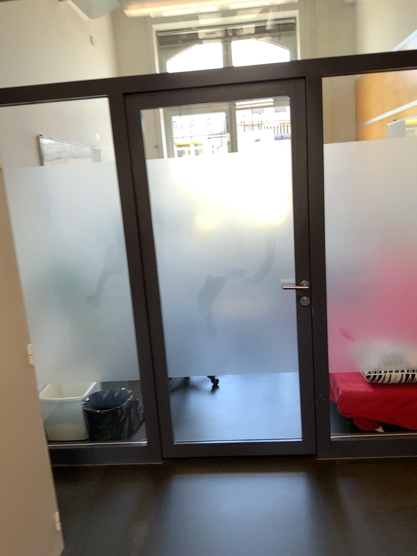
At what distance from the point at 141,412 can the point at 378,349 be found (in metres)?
1.41

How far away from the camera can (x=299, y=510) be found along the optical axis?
2.22 m

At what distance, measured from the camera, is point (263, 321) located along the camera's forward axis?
8.46ft

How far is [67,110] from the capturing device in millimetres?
3971

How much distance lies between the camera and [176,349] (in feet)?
8.69

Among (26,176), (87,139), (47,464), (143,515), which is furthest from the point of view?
(87,139)

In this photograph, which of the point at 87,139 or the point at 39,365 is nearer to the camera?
the point at 39,365

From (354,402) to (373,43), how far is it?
3624 mm

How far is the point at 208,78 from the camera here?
2.31 meters

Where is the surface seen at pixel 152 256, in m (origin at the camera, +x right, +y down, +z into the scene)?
(-0.30, -0.09, 2.53)

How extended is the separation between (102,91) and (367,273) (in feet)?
5.44

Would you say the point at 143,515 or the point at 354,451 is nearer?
the point at 143,515

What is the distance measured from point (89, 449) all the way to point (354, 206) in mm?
2055

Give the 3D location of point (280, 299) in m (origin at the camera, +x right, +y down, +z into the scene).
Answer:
(0.40, 0.15, 2.55)

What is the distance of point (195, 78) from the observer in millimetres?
2303

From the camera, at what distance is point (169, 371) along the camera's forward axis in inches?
105

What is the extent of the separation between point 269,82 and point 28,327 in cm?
186

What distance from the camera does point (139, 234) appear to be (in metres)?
2.49

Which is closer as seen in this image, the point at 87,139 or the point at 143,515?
the point at 143,515

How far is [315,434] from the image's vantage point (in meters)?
2.65

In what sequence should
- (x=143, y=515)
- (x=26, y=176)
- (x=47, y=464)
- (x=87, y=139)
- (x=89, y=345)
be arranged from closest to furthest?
(x=47, y=464) → (x=143, y=515) → (x=26, y=176) → (x=89, y=345) → (x=87, y=139)

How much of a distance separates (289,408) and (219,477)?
0.83 meters

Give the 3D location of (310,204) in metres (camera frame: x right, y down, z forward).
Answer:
(0.53, -0.35, 2.39)
